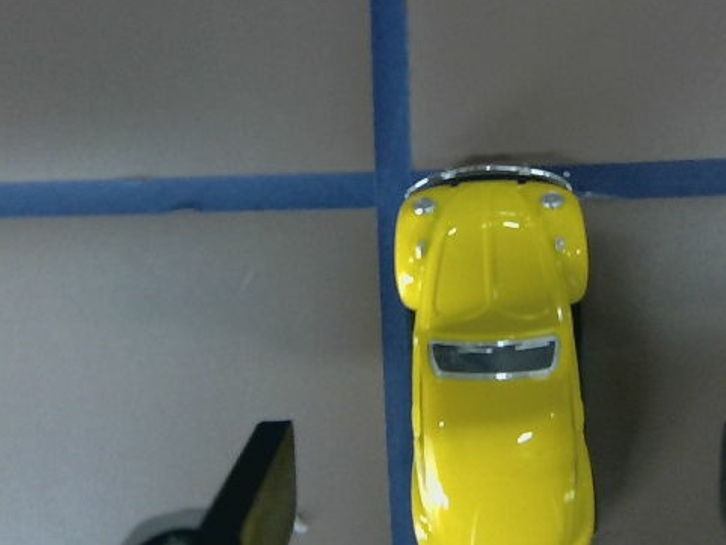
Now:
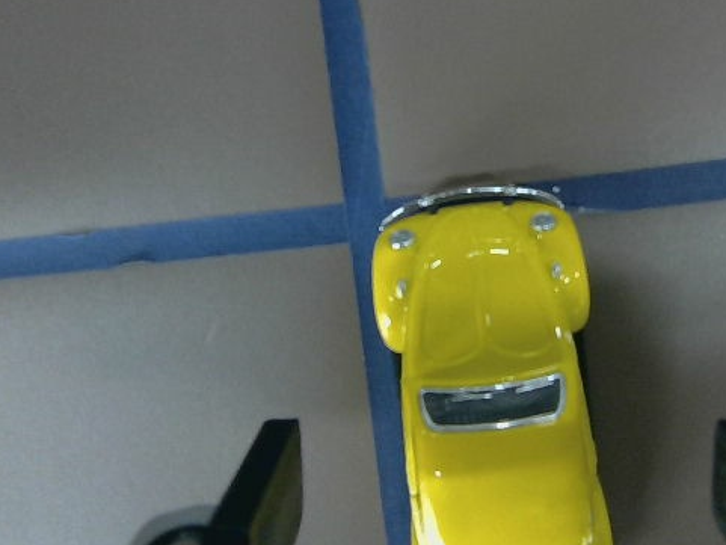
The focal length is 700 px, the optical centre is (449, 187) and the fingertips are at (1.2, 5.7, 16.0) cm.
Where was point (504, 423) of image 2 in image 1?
[502, 375]
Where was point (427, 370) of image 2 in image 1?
[437, 324]
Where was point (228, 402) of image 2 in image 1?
[256, 343]
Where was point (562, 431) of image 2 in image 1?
[553, 386]
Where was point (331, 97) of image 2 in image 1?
[372, 75]
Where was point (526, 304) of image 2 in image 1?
[530, 272]
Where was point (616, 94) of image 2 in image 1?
[630, 94]
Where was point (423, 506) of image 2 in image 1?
[425, 449]
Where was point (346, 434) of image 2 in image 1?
[358, 381]
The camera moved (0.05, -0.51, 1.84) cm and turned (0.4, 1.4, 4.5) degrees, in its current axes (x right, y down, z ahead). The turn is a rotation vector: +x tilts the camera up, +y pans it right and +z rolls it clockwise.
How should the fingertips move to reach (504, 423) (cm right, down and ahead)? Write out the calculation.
Match in image 1: (502, 375)
Lens distortion: small
Corrected for the turn = (502, 375) rotated by (-0.4, -1.4, -4.5) degrees = (500, 376)
Shift in y = 376 - 423 = -47 px
Pixels from centre = 376 - 187 = 189 px
Depth = (focal length · move down - pixels from centre · move ahead) / shift = (700 · (-0.51) - 189 · 1.84) / (-47) = (-357 - 347.76) / (-47) = -704.76 / (-47) = 15.0 cm
Right of the camera = (x - centre x) · depth / focal length = (504 - 449) · 15.0 / 700 = 1.2 cm
Down from the camera = (y - centre y) · depth / focal length = (423 - 187) · 15.0 / 700 = 5.1 cm
Offset = (right, down, depth) - fingertips = (1.2, 5.1, 15.0) - (1.2, 5.7, 16.0) = (0.0, -0.6, -1.0) cm
If I closed now, would that point be between the fingertips? yes
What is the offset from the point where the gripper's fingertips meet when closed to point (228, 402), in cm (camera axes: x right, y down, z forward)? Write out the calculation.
Match in image 1: (256, 343)
Lens distortion: small
Corrected for the turn = (256, 343) rotated by (-0.4, -1.4, -4.5) degrees = (250, 365)
Shift in y = 365 - 402 = -37 px
Pixels from centre = 365 - 187 = 178 px
Depth = (focal length · move down - pixels from centre · move ahead) / shift = (700 · (-0.51) - 178 · 1.84) / (-37) = (-357 - 327.52) / (-37) = -684.52 / (-37) = 18.5 cm
Right of the camera = (x - centre x) · depth / focal length = (228 - 449) · 18.5 / 700 = -5.8 cm
Down from the camera = (y - centre y) · depth / focal length = (402 - 187) · 18.5 / 700 = 5.7 cm
Offset = (right, down, depth) - fingertips = (-5.8, 5.7, 18.5) - (1.2, 5.7, 16.0) = (-7.0, 0.0, 2.5) cm
If I closed now, would that point be between the fingertips? no
